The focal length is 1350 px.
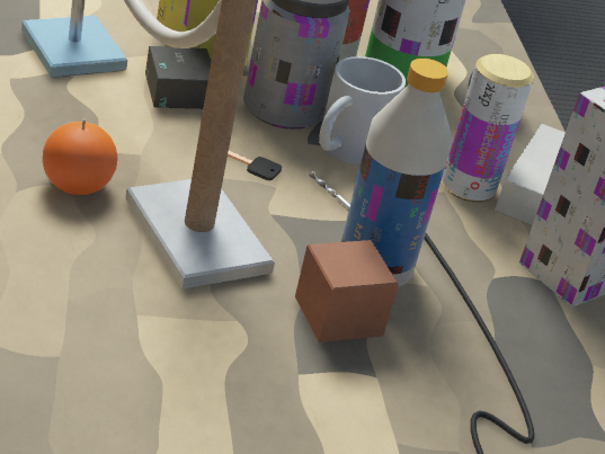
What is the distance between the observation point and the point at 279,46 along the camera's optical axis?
1258 millimetres

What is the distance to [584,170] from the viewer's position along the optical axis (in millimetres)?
1117

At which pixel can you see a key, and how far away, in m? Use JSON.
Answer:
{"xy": [259, 166], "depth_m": 1.245}

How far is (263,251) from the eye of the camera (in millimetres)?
1123

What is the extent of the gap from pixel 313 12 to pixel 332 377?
1.217 feet

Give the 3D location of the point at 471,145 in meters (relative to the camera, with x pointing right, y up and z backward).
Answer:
(0.154, 0.074, -1.234)

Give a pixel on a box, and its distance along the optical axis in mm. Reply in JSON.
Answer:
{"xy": [177, 77], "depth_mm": 1289}

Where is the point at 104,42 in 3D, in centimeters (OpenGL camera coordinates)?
(-20.0, 18.7, -135.3)

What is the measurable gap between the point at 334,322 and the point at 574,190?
239mm

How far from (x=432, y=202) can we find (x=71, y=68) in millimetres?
414

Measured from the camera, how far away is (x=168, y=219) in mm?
1134

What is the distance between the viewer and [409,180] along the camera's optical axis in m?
1.07

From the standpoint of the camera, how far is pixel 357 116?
1255mm

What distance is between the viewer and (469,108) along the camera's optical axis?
48.17 inches

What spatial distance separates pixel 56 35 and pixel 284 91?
24.7 centimetres

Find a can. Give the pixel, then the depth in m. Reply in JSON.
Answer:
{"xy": [487, 127], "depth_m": 1.218}

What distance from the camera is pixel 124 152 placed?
1228 mm

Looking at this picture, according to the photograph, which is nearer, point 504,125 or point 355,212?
point 355,212
